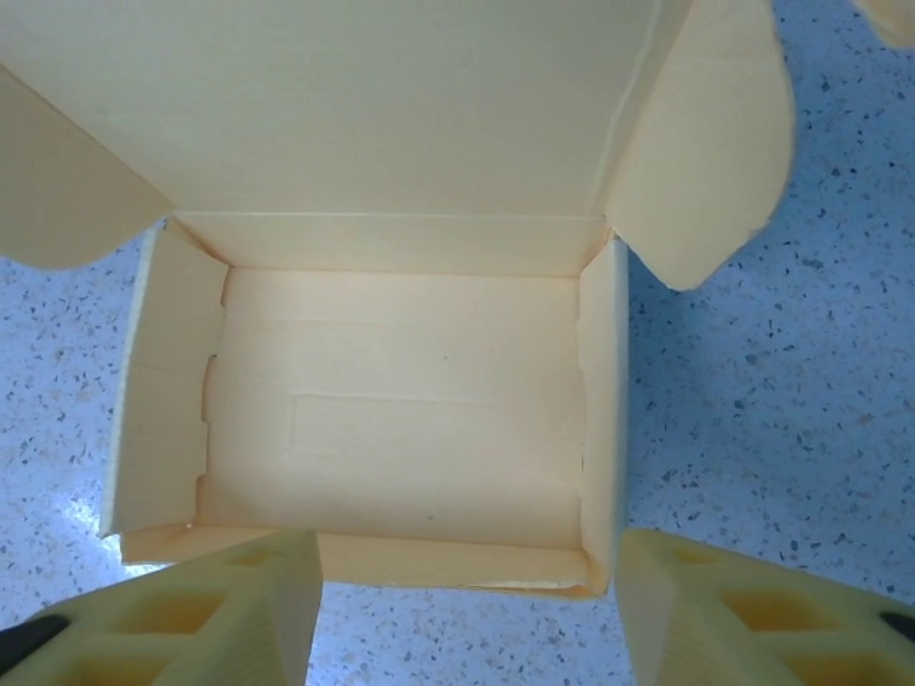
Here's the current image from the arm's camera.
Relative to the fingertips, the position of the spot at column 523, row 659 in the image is lower.
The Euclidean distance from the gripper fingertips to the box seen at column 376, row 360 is 0.126 meters.
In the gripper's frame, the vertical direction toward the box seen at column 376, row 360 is down.
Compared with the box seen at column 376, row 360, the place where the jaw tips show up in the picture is lower.
